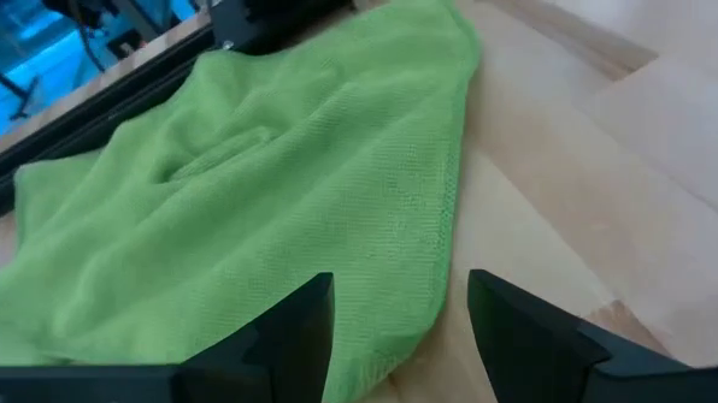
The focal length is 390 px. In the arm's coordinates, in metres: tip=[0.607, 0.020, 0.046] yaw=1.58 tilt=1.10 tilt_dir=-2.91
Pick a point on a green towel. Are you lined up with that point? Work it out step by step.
Green towel: at (277, 179)
Going straight down, the gripper lands at: (429, 331)
Gap right in the image ≈ -0.068 m
Gap up in the image ≈ 0.092 m
Image right, in the arm's axes = (cos(yaw), sin(yaw)) = (cos(1.58), sin(1.58)) = (-0.009, 1.000)
Image up, in the arm's axes = (-sin(yaw), cos(yaw)) = (-1.000, -0.009)
Move = gap right × image right + gap up × image up = -0.068 × (-0.009, 1.000) + 0.092 × (-1.000, -0.009) = (-0.091, -0.069) m
Goal = tip + move = (0.607, 0.020) + (-0.091, -0.069) = (0.516, -0.049) m
Distance to move = √((-0.091)² + (-0.069)²) = 0.114 m
Lined up (within 0.02 m)? 0.114 ≥ 0.02, so no
